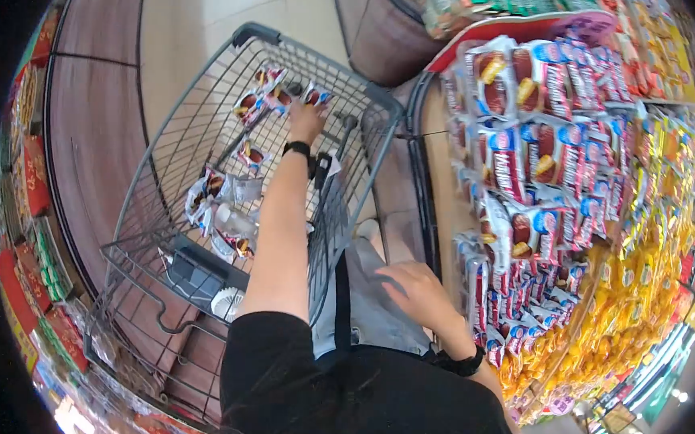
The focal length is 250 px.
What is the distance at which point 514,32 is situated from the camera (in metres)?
0.193

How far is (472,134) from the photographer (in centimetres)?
28.4

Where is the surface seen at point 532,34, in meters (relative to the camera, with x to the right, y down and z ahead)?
(0.238, -0.241, 0.184)

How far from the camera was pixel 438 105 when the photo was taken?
1.246ft

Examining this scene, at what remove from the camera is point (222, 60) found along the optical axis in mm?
377

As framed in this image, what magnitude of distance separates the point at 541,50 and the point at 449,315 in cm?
35.3

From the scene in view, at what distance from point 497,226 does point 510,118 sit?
4.89 inches

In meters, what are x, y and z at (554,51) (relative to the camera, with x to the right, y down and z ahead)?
(0.203, -0.165, 0.136)

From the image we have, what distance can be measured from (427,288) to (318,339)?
255mm

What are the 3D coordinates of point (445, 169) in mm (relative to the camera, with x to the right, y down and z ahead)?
(181, -88, 425)

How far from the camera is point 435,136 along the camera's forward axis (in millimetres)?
404

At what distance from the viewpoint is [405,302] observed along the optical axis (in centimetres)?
32.5

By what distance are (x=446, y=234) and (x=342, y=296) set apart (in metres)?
0.260

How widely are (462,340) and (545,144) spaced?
288mm

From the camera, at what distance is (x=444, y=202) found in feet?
1.489

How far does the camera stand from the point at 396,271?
1.123ft

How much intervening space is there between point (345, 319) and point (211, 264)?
0.303 m

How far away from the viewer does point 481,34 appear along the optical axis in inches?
8.25
